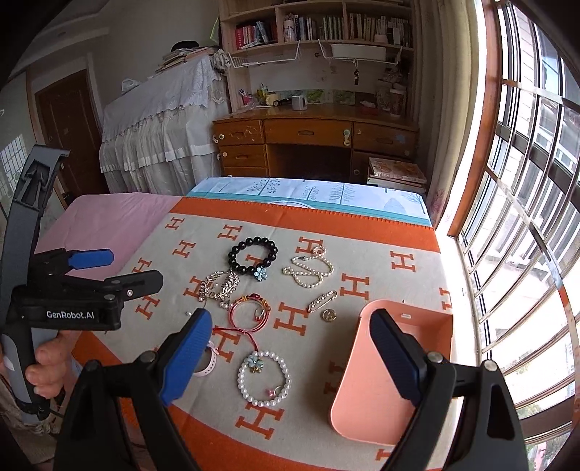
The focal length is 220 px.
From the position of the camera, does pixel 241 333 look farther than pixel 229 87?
No

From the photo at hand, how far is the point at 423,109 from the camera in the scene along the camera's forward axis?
0.796m

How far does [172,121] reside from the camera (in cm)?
115.2

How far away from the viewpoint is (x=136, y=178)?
1469 mm

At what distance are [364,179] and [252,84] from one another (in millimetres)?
1149

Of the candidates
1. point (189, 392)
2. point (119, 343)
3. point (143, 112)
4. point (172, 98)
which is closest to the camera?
point (189, 392)

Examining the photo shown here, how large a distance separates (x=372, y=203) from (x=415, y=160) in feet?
2.443

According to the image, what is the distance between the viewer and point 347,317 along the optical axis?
0.990 ft

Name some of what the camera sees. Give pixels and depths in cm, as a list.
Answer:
- pink tray [431, 319]: 24.6 cm

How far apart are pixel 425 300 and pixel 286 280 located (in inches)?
9.09

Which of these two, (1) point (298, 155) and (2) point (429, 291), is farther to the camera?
(1) point (298, 155)

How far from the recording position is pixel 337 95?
4.183ft

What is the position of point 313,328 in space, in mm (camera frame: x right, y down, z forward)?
(32, 110, 295)

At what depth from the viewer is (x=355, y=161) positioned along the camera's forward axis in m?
1.090

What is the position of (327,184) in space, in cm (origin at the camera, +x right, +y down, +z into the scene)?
(9.9, -17.4, 57.2)

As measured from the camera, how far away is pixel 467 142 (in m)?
0.440

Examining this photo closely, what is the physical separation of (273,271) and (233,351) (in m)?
0.151

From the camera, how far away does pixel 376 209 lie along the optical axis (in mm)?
477
